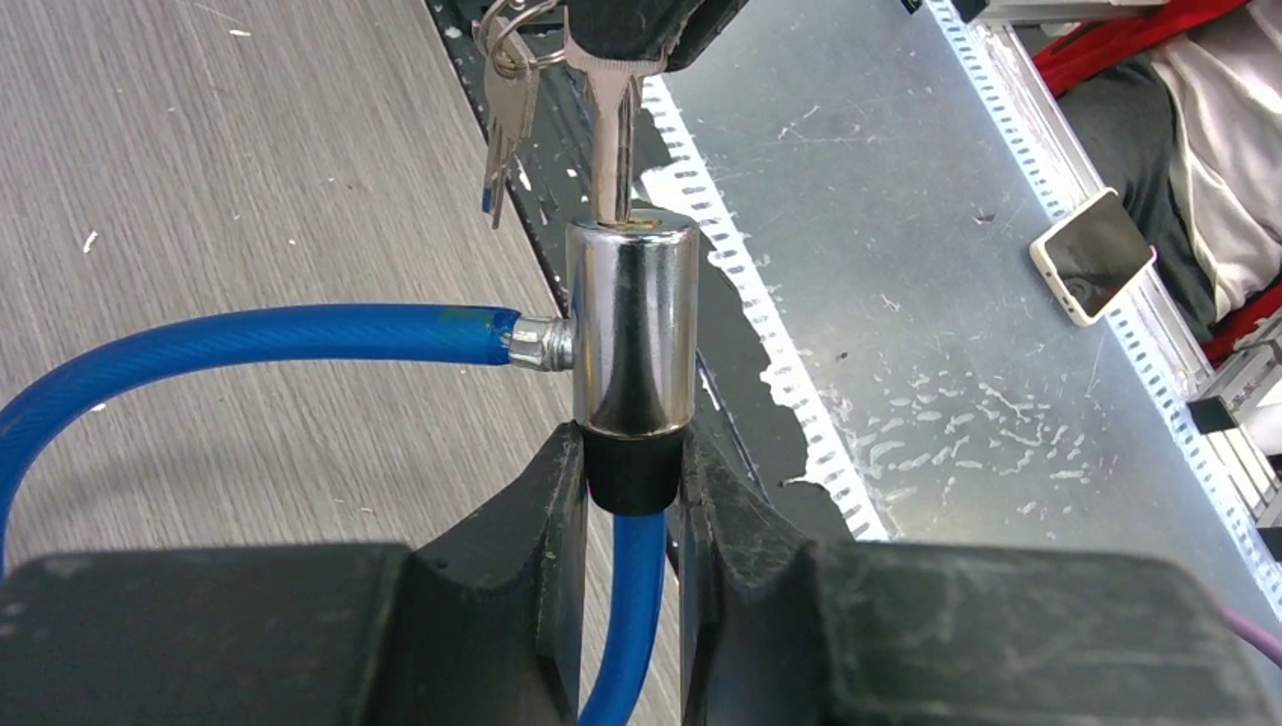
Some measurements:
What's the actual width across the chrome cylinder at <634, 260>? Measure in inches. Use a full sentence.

The real-world width of the chrome cylinder at <634, 260> is close to 0.9 in.

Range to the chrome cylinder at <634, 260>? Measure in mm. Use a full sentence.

Looking through the camera, the chrome cylinder at <634, 260> is about 111 mm away.

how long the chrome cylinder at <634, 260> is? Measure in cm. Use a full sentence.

The real-world length of the chrome cylinder at <634, 260> comes to approximately 4.1 cm.

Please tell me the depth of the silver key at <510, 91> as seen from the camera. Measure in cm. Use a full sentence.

From the viewpoint of this photo, the silver key at <510, 91> is 11.2 cm away.

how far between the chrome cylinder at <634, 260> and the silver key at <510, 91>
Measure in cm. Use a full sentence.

As the crow flies, the chrome cylinder at <634, 260> to the silver key at <510, 91> is 3.6 cm.

